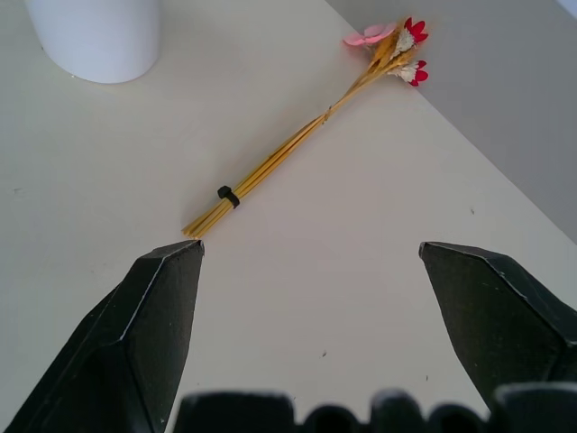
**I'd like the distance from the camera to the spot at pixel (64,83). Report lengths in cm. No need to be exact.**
24

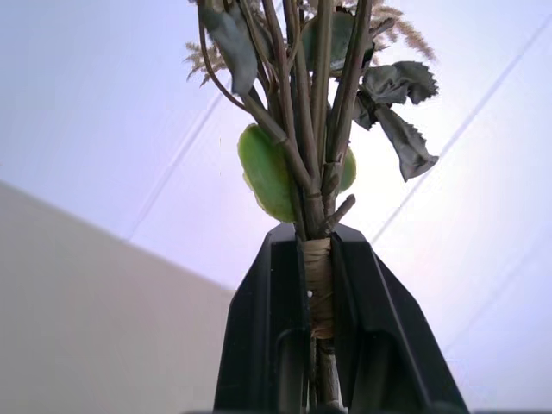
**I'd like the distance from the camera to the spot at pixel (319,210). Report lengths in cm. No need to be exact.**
9

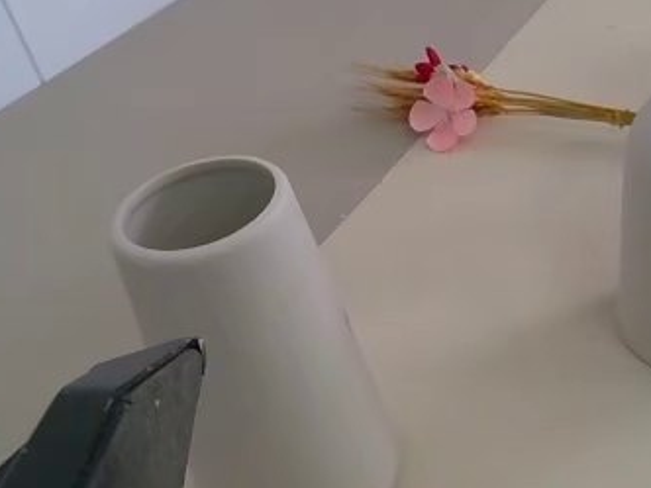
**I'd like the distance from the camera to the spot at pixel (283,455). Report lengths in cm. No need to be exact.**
26

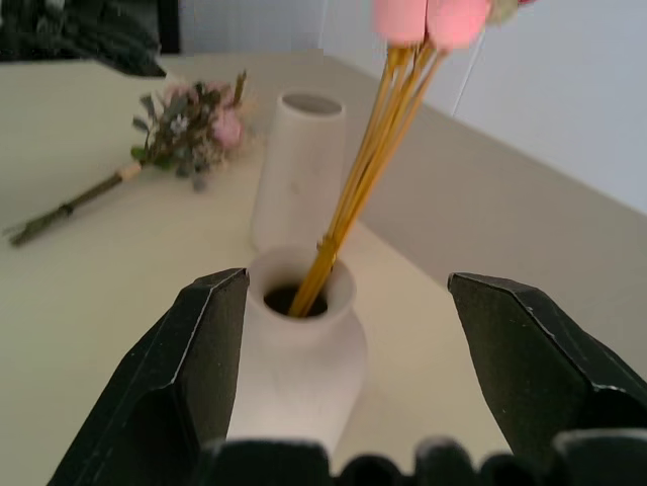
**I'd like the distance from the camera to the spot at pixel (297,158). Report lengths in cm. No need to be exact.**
31

